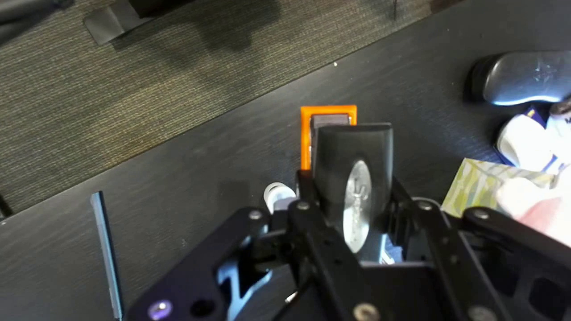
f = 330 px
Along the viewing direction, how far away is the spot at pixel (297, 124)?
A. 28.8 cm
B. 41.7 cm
B
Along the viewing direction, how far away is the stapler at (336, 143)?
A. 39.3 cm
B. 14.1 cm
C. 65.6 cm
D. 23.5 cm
B
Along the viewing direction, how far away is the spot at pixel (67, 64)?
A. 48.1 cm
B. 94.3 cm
B
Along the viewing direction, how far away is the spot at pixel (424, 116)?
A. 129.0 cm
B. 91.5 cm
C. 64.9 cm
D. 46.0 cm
D
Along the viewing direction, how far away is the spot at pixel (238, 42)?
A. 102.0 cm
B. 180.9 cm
A
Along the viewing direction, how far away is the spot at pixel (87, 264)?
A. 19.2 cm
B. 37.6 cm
B
